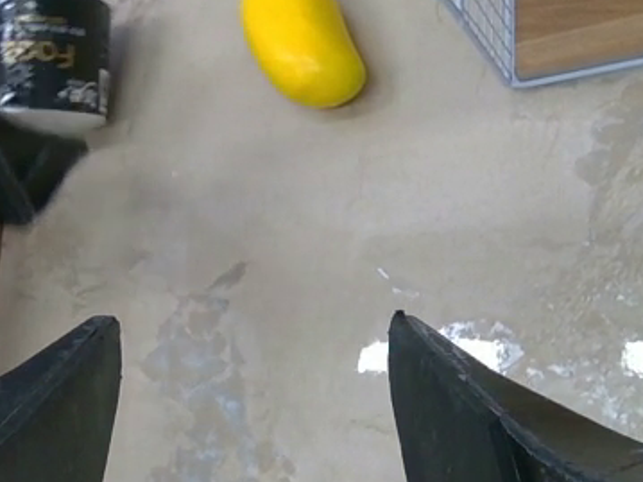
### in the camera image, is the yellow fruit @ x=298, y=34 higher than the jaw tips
Yes.

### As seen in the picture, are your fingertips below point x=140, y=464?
No.

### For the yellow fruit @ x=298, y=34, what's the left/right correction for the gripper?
Right by 1.0 in.

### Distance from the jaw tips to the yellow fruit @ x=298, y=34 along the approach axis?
About 11.9 in.

